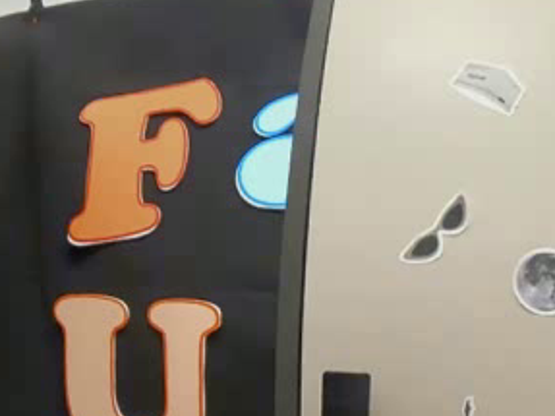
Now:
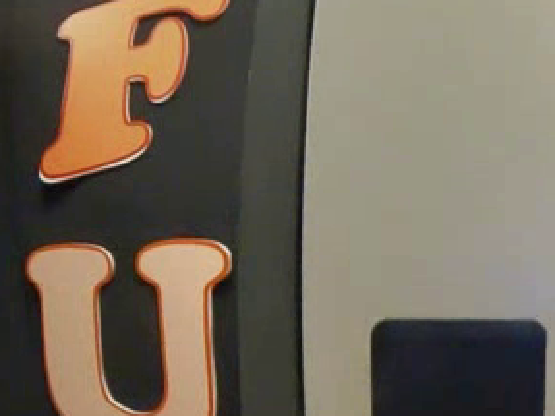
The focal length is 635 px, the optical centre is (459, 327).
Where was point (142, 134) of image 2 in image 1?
[152, 214]
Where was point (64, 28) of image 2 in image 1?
[86, 113]
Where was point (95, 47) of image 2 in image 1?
[113, 135]
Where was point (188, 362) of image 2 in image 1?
[184, 390]
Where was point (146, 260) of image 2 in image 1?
[154, 312]
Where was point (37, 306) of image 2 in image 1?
[62, 341]
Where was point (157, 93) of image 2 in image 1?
[164, 182]
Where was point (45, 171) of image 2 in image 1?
[73, 235]
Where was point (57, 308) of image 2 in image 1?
[78, 344]
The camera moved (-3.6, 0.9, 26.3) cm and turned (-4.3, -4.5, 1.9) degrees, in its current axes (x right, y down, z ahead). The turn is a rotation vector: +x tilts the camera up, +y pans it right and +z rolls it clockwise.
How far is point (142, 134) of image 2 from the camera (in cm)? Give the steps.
Match in image 1: (152, 214)
Lens distortion: too large to triangulate
Depth ≈ 70.6 cm
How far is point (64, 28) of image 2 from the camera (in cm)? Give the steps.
Match in image 1: (86, 113)
Lens distortion: too large to triangulate
Depth ≈ 71.7 cm
